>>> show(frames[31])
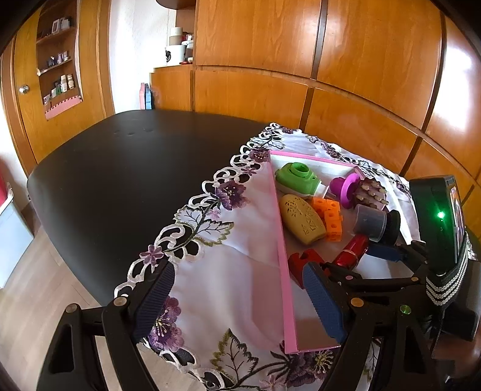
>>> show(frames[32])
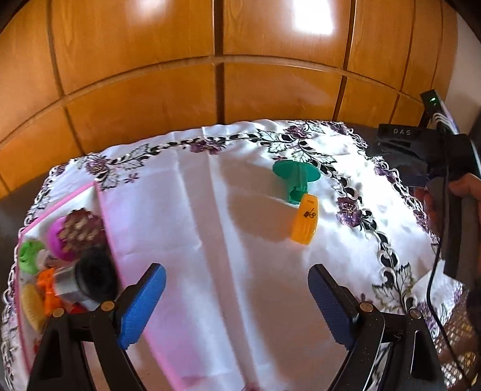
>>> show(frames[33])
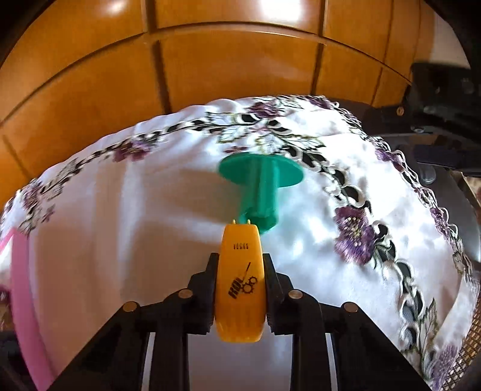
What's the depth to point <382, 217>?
I'd estimate 14.7 cm.

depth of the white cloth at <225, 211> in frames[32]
Roughly 24.4 cm.

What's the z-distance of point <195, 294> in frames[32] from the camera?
The camera is 16.5 cm from point <195, 294> in frames[32].

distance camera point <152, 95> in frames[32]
About 36.4 cm from the camera.

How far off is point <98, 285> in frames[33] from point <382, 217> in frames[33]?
Just about 26.4 cm.

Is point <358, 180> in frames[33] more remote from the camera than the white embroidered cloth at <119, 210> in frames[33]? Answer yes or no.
yes

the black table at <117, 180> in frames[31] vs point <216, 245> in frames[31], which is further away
The black table at <117, 180> in frames[31] is deeper.

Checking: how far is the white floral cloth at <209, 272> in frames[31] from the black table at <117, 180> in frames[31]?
It's about 24.0 cm.

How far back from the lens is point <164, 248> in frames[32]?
Roughly 20.0 cm.

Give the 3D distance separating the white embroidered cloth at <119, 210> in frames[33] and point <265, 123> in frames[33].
About 21.2 cm, straight-line.

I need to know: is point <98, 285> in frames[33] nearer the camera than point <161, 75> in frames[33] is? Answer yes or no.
yes

